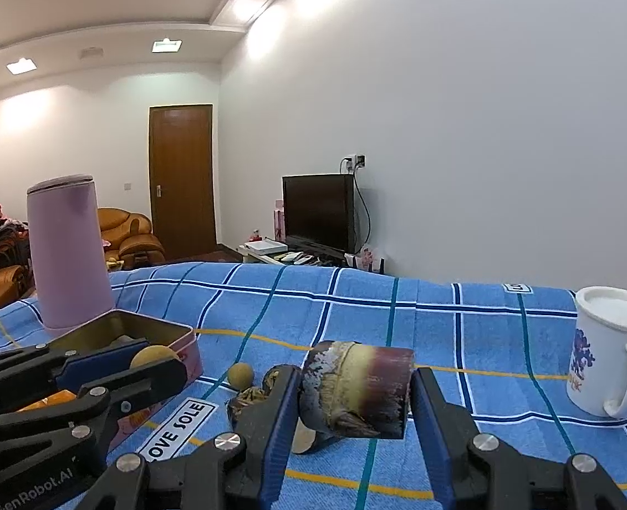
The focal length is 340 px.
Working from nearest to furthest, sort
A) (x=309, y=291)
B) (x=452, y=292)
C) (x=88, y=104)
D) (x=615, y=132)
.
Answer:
(x=452, y=292) → (x=309, y=291) → (x=615, y=132) → (x=88, y=104)

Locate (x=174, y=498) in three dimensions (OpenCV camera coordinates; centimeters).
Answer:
(-3.5, 5.6, 6.1)

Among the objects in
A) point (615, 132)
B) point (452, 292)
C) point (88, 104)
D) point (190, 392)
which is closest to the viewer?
point (190, 392)

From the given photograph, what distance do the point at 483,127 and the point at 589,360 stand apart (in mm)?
1263

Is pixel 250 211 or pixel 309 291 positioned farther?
pixel 250 211

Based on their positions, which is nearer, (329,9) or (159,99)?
(329,9)

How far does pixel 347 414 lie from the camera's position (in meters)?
0.10

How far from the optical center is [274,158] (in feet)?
9.33

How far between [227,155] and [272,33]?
1630 mm

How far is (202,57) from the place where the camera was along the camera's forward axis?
3.92m

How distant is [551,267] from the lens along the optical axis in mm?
1028

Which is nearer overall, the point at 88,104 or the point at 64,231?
the point at 64,231

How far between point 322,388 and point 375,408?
1.9 centimetres

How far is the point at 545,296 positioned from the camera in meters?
0.33

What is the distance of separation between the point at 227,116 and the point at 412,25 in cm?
297.8

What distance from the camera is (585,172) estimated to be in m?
0.87

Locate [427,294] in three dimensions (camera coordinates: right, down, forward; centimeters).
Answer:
(13.1, 4.5, 37.8)

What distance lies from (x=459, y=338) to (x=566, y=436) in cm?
16.5

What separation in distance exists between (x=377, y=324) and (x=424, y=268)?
1.30 metres

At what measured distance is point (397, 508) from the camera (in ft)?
0.51

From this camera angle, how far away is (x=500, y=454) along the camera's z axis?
62mm

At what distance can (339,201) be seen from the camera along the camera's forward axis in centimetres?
189.9

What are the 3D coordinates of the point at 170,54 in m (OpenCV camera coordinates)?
(-1.915, -2.616, 3.596)
